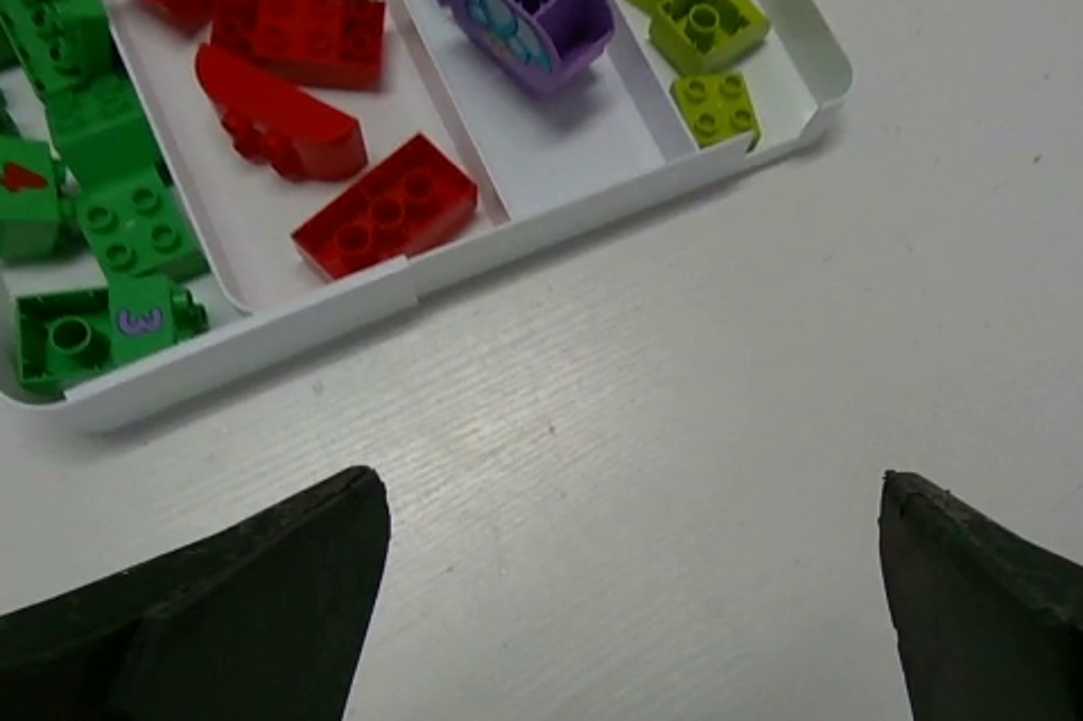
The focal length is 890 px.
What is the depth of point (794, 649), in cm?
34.6
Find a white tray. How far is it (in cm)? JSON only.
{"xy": [575, 161], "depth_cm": 37.5}
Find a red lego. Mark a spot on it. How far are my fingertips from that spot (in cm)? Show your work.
Where the fingertips would meet: at (629, 490), depth ≈ 14.9 cm
Red lego: at (414, 200), depth ≈ 33.4 cm
Forward = object depth - fingertip depth = 33.4 - 14.9 = 18.5 cm
Right of the fingertips ≈ -8.8 cm
Down from the fingertips ≈ -8.9 cm
Total distance = sqrt(forward^2 + right^2 + down^2) = sqrt(18.5^2 + (-8.8)^2 + (-8.9)^2) = 22.3 cm
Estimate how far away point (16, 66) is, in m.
0.338
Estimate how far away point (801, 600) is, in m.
0.351
